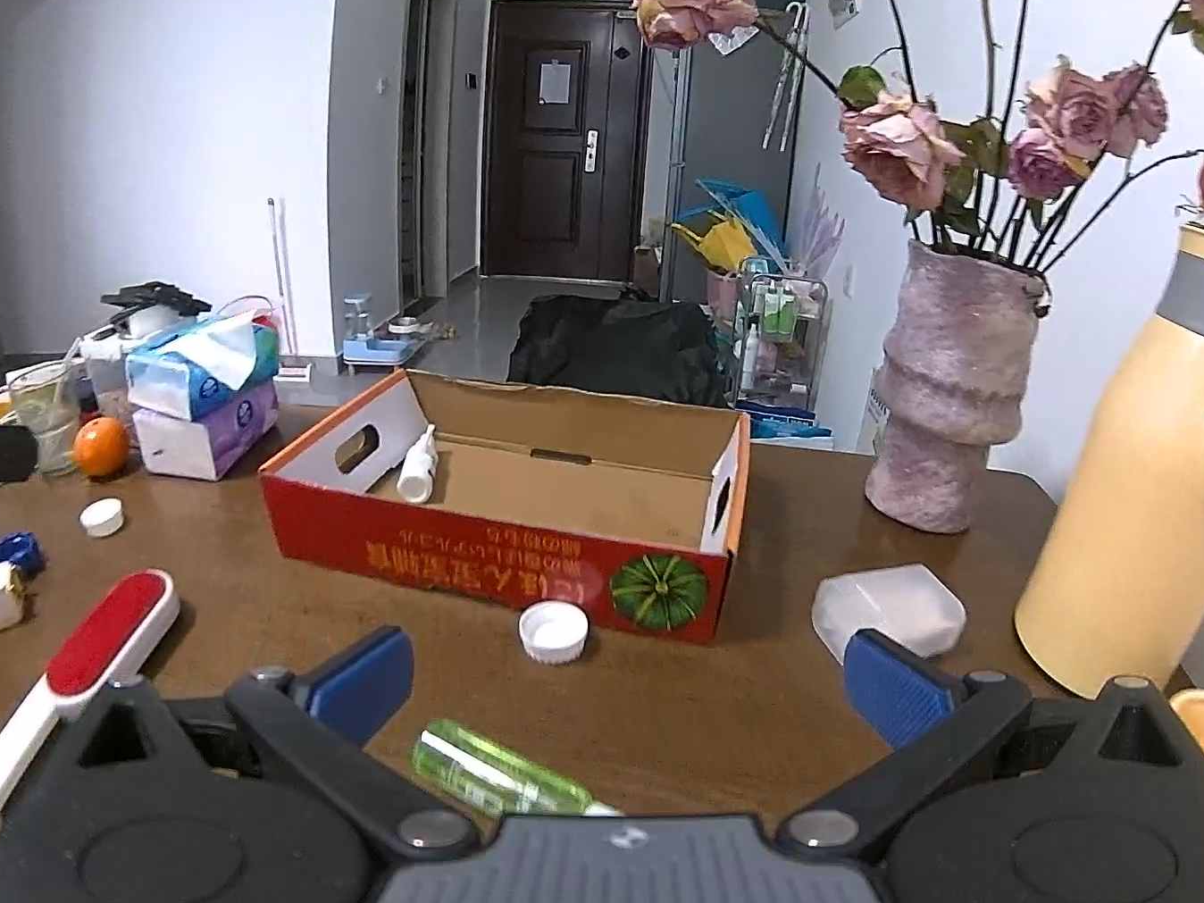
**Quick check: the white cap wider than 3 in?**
No.

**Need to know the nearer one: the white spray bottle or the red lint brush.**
The red lint brush.

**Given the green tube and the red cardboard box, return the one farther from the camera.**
The red cardboard box.

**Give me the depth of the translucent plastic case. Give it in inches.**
15.5 in.

